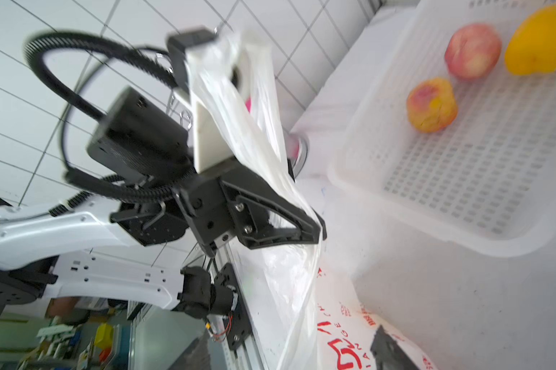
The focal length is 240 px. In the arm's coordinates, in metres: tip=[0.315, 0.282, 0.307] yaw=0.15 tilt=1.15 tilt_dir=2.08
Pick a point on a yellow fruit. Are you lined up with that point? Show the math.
Yellow fruit: pixel (543, 38)
Going straight down, the gripper lands at: (443, 368)
Error right in the picture ≈ 0.216 m
Error up in the picture ≈ 0.315 m
Picture right, in the arm's axes = (cos(yaw), sin(yaw)) = (cos(0.15), sin(0.15)) = (0.989, 0.149)
Picture up, in the arm's axes = (-sin(yaw), cos(yaw)) = (-0.149, 0.989)
Move = error right × picture right + error up × picture up = 0.216 × (0.989, 0.149) + 0.315 × (-0.149, 0.989) = (0.167, 0.344) m
Goal = tip + move = (0.315, 0.282) + (0.167, 0.344) = (0.482, 0.626) m
Length of the move = √(0.167² + 0.344²) = 0.382 m
Lined up (within 0.02 m)? 0.382 ≥ 0.02, so no
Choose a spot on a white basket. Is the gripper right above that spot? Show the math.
White basket: pixel (478, 204)
Going straight down, the gripper lands at: (443, 368)
Error right in the picture ≈ 0.095 m
Error up in the picture ≈ 0.176 m
Picture right, in the arm's axes = (cos(yaw), sin(yaw)) = (cos(0.15), sin(0.15)) = (0.989, 0.149)
Picture up, in the arm's axes = (-sin(yaw), cos(yaw)) = (-0.149, 0.989)
Move = error right × picture right + error up × picture up = 0.095 × (0.989, 0.149) + 0.176 × (-0.149, 0.989) = (0.068, 0.188) m
Goal = tip + move = (0.315, 0.282) + (0.068, 0.188) = (0.383, 0.470) m
Length of the move = √(0.068² + 0.188²) = 0.200 m
Lined up (within 0.02 m)? 0.200 ≥ 0.02, so no
